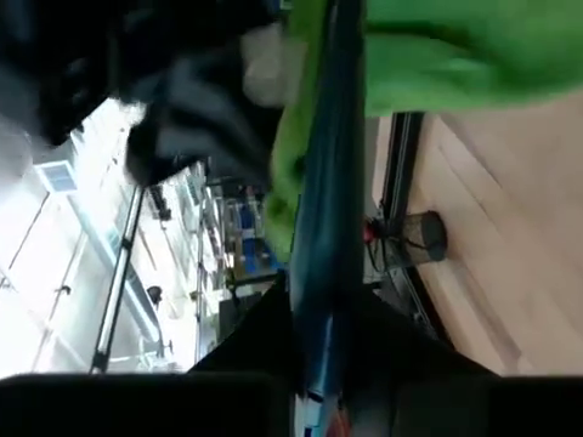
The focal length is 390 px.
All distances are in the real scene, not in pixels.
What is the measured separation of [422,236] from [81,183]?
13.418ft

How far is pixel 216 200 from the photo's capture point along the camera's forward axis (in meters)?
5.068

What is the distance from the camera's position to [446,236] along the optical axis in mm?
616

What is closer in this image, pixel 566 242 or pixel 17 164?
pixel 566 242

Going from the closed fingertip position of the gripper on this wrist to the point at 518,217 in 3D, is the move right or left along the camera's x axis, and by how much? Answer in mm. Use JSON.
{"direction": "right", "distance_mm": 240}

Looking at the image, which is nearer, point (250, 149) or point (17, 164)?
point (250, 149)

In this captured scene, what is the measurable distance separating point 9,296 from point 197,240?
2340 millimetres

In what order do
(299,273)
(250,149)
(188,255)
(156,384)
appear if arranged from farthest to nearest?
(188,255) → (250,149) → (299,273) → (156,384)

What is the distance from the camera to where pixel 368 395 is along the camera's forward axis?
7.4cm

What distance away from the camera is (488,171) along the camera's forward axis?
1.569 feet

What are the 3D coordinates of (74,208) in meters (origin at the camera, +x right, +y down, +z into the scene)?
(-2.319, -0.111, 4.097)

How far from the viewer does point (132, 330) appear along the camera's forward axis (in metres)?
4.396

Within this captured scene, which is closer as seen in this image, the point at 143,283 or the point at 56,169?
the point at 56,169

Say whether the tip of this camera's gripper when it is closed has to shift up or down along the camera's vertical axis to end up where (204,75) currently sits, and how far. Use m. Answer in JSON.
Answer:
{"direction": "up", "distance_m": 0.079}

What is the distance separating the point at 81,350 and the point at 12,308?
0.950 meters

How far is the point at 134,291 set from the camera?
14.628 feet

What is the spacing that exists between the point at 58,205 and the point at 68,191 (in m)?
0.207

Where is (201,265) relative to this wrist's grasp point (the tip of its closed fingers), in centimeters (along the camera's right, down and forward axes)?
(-120.9, 59.8, 504.7)

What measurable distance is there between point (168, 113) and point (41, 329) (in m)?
4.046

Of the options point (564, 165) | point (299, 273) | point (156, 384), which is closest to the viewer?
point (156, 384)

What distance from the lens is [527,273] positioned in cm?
43.1

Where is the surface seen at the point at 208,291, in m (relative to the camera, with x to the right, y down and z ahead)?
(-1.091, 0.958, 5.085)

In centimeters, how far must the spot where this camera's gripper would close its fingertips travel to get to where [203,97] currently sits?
10.3

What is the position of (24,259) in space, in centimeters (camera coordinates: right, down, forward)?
(-238.7, 36.3, 339.9)

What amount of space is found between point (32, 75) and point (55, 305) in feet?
13.851

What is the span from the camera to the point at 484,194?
49.7 centimetres

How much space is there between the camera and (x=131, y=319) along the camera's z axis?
14.467 feet
